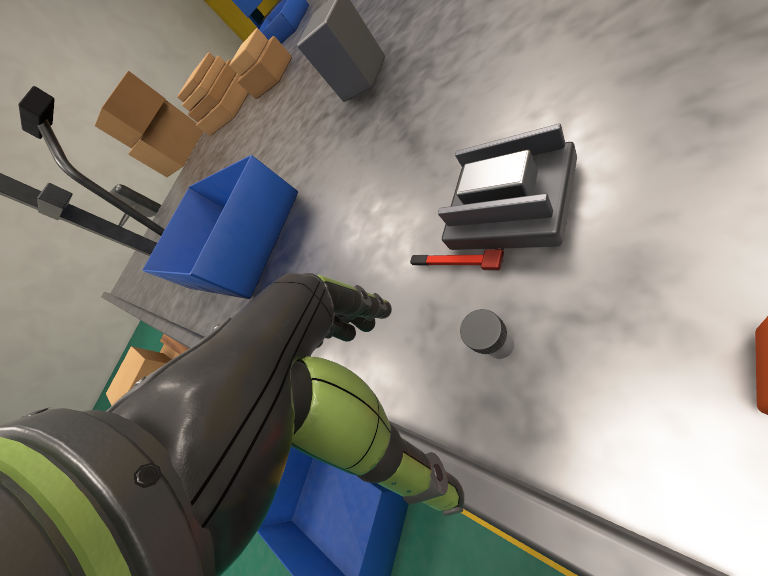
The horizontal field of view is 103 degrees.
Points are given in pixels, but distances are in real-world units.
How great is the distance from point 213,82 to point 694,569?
2926mm

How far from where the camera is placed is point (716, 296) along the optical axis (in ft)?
1.025

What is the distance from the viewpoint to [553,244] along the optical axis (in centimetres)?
42.2

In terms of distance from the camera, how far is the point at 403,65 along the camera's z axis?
94.1 centimetres

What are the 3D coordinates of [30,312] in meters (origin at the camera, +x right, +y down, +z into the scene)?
(-4.579, 0.317, 3.930)

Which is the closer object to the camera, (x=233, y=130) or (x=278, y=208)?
(x=278, y=208)

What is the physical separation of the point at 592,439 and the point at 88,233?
5.997 m

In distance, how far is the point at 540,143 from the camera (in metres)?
0.444

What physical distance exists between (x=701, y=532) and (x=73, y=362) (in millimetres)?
6163

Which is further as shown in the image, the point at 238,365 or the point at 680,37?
the point at 680,37

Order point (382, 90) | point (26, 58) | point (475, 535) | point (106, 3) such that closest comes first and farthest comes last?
point (382, 90) < point (475, 535) < point (26, 58) < point (106, 3)

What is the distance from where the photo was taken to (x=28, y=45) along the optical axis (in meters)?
3.795

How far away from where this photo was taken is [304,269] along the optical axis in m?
0.813

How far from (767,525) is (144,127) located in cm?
361.3

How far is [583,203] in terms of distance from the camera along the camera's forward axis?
43.3cm

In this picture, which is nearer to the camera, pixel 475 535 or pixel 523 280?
pixel 523 280

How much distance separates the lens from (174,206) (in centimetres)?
226.5

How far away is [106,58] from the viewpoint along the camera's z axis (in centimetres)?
432.7

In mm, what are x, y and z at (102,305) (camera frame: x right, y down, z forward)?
(-4121, 256, 4442)

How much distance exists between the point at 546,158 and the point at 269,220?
788mm

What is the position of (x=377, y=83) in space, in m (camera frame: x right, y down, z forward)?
(-0.021, -0.675, 1.002)

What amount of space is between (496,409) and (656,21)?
650mm

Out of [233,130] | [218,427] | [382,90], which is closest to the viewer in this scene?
[218,427]
